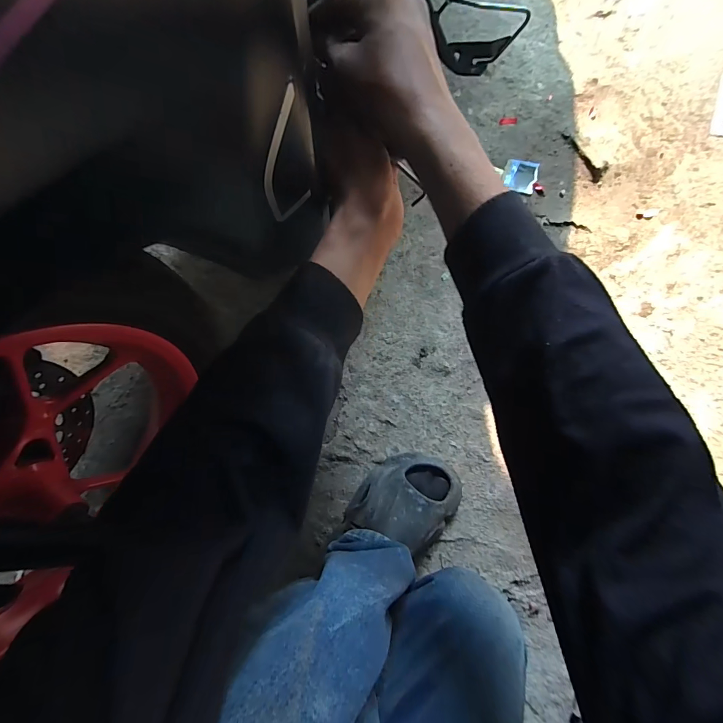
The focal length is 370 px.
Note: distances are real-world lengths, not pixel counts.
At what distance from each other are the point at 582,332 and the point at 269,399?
0.177m

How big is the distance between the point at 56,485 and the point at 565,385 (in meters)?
0.477

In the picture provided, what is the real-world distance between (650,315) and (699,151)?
23.5cm

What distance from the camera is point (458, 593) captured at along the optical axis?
38.8cm

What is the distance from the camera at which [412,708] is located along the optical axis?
343mm

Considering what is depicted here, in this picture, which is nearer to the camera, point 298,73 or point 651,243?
point 298,73

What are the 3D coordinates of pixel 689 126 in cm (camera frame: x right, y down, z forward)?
(45.5, -32.5, 50.9)

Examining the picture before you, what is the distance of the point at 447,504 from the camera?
0.512 m

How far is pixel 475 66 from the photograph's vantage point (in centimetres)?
47.8

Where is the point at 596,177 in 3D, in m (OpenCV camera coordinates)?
(0.336, -0.263, 0.524)

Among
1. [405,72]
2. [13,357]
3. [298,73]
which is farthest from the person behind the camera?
[13,357]

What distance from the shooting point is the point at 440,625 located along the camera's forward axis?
372 mm

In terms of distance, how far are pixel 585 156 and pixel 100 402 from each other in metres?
0.857

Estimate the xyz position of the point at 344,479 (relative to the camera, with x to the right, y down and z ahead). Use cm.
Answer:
(-2.6, 18.3, 57.2)

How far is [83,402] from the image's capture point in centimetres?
45.8

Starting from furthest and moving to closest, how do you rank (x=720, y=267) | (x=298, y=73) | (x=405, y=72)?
(x=720, y=267)
(x=405, y=72)
(x=298, y=73)

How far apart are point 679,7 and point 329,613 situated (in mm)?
847

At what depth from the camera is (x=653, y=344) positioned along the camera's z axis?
0.503m

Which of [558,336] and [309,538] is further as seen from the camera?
[309,538]

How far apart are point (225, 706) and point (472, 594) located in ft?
0.948

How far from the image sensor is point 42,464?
0.366 meters

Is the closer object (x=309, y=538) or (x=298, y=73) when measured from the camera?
(x=298, y=73)

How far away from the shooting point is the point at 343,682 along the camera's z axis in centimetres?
21.7
